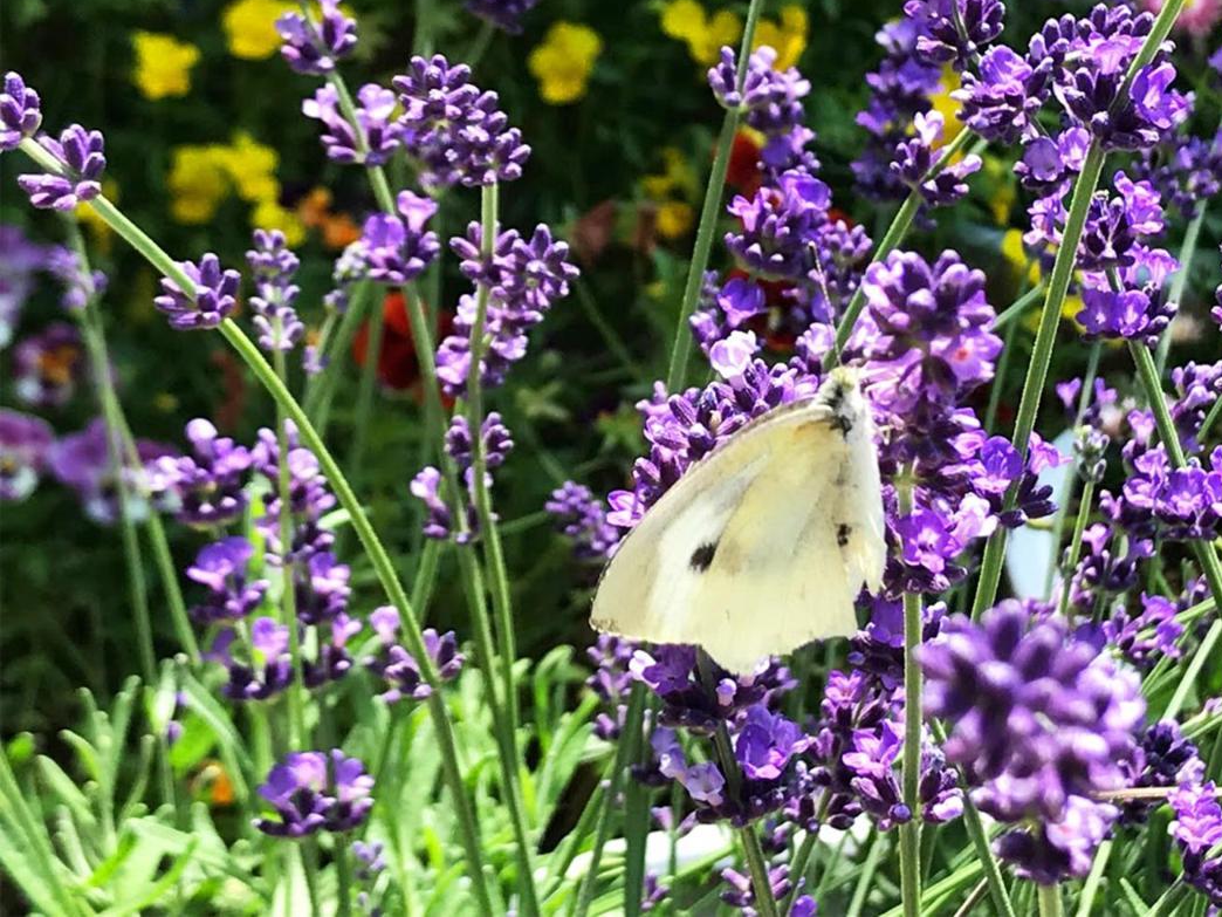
- Depth-wise, the surface at (768, 586) or the green flower stem at (480, 480): which comes first? Tell me briefly.
- That would be the surface at (768, 586).
- Need the farther of the thin green stalk at (1042, 361) and the purple lavender blossom at (1032, 727) from the camera. Tell me briefly.
- It's the thin green stalk.
- Can you see whether the red flower at (395, 346) or the white butterfly is farther from the camera? Tell me briefly.
- The red flower is farther.
- need distance the surface at (768, 586) to the purple lavender blossom at (1032, 727)
(Unit: inches) Tell me briefly.
- Roughly 3.0in.
